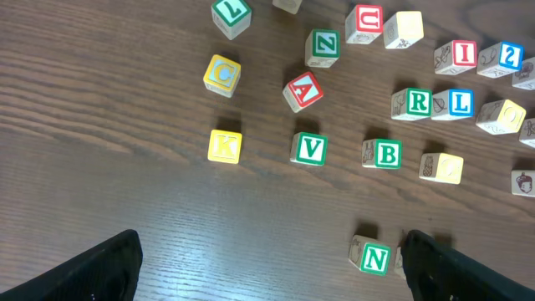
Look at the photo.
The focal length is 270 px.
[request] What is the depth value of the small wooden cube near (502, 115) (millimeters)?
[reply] 306 millimeters
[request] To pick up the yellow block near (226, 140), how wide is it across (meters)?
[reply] 0.030 meters
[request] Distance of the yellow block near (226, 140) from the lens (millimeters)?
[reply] 265 millimeters
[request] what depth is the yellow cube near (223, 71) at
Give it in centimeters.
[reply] 26.8 centimeters
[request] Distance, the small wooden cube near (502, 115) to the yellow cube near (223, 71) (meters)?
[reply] 0.316 meters
